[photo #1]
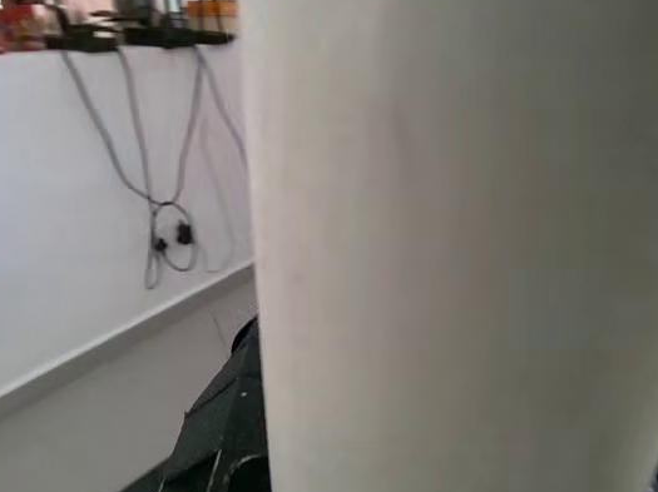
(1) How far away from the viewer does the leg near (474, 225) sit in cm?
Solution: 4.6
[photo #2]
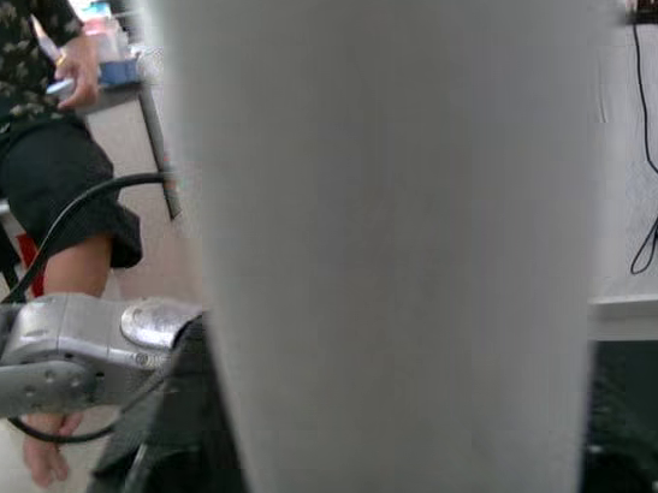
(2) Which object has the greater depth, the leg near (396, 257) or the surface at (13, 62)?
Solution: surface at (13, 62)
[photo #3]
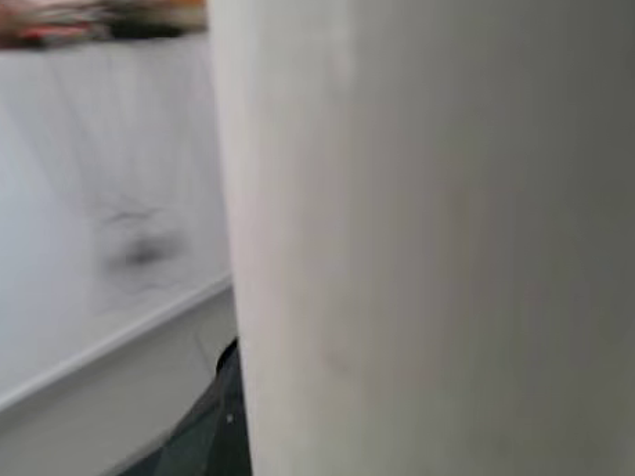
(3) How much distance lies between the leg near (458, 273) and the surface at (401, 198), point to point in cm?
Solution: 0.8
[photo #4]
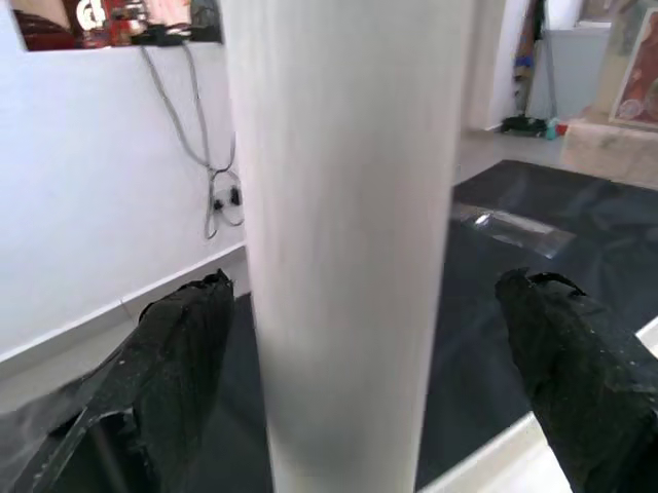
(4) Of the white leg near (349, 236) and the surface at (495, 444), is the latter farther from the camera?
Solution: Yes
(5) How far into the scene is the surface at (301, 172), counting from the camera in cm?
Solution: 6.5
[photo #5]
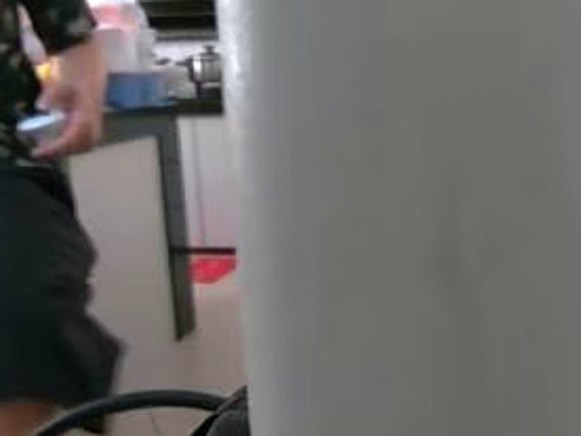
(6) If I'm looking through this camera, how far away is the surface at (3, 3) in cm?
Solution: 126.9
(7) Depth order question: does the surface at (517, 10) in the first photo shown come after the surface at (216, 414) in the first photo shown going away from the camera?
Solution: No
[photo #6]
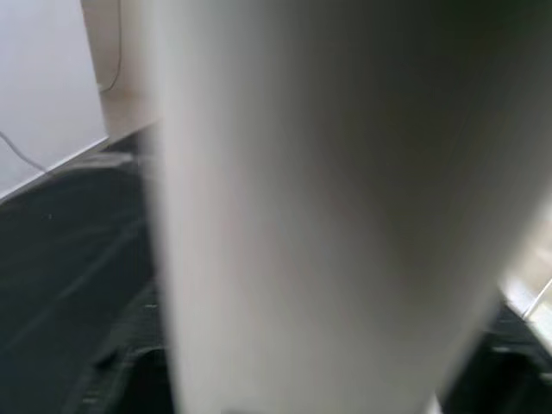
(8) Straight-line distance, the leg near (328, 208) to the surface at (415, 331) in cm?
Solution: 2.9
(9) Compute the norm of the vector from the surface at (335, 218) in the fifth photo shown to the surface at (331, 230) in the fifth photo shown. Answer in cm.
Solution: 0.1
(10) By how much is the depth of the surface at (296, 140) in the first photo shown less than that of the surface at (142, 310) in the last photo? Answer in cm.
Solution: 2.1
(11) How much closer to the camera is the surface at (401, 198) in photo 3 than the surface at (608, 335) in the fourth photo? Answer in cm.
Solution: 2.2
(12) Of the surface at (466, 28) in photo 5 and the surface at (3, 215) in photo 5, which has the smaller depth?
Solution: surface at (466, 28) in photo 5
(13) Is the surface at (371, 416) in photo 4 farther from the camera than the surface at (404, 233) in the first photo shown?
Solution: Yes
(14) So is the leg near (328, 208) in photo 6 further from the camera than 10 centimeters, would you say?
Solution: No
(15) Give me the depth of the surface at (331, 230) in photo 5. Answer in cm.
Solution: 5.8
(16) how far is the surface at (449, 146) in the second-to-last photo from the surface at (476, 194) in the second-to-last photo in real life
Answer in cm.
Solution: 0.4
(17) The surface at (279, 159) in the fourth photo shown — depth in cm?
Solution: 6.7
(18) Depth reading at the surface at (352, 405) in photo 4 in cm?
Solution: 8.0
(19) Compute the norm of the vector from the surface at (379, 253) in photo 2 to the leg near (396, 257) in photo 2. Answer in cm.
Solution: 0.2
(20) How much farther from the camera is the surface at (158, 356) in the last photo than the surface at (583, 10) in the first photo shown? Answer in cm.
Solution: 2.6
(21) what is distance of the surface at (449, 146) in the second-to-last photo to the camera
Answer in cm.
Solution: 5.6
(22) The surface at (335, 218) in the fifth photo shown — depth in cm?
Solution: 5.8
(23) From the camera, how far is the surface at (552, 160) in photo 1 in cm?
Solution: 4.2
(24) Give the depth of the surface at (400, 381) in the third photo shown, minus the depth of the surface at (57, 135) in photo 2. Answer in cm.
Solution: -104.7
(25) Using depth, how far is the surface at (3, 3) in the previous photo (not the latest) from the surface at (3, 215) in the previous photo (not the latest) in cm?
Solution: 31.7
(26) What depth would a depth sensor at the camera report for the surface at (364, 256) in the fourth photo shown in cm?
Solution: 6.9
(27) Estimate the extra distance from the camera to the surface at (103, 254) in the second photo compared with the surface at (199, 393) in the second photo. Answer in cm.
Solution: 82.1
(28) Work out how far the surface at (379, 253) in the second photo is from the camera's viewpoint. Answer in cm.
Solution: 5.1
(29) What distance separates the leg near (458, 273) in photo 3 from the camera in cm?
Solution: 4.7
